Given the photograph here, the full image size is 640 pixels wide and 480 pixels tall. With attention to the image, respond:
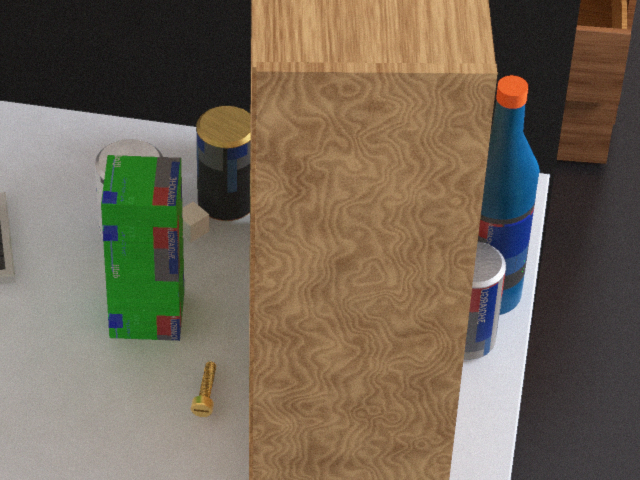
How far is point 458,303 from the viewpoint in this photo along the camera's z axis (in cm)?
190.2

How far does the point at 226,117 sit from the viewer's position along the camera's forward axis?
2358mm

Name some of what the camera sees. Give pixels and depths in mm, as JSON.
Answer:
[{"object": "bolt", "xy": [203, 399], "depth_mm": 2211}, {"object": "box", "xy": [143, 247], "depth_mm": 2191}]

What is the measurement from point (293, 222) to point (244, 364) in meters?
0.477

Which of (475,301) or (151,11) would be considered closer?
(475,301)

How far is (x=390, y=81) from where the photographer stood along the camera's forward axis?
1.710m

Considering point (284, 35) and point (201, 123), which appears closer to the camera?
point (284, 35)

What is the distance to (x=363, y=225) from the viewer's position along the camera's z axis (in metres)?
1.828

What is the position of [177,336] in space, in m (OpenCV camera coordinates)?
(-0.151, 0.102, 2.289)

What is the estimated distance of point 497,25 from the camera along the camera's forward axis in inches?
106.35

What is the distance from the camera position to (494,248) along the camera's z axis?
7.329 ft

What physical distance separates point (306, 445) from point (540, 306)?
55.06 inches

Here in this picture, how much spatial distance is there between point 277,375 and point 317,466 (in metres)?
0.141

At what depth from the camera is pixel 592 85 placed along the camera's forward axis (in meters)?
3.436

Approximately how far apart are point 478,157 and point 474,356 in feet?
1.778

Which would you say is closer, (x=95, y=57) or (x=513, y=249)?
(x=513, y=249)

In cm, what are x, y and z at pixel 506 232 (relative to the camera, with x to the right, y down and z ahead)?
(19.3, -0.8, 223.8)

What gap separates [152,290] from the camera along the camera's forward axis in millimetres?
2237
